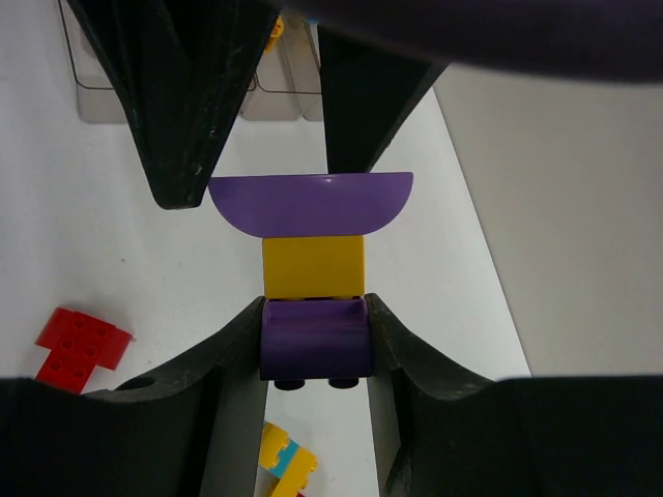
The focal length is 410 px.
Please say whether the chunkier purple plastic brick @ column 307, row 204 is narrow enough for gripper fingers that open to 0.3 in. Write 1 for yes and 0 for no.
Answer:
0
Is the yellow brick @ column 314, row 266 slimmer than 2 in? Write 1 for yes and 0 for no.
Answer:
1
